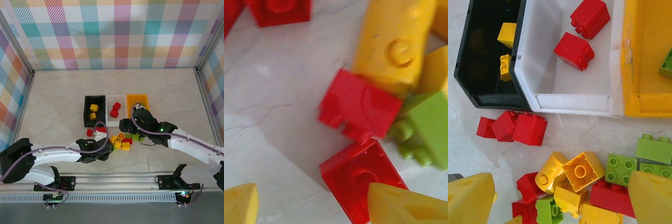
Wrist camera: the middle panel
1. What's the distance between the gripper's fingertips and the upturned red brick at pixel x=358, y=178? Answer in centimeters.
2.3
